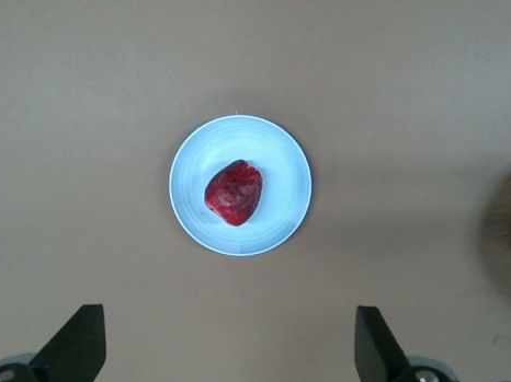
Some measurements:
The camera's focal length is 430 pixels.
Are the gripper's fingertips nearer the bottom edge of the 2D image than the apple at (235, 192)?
yes

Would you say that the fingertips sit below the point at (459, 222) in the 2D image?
yes

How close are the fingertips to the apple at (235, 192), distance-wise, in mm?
375 millimetres

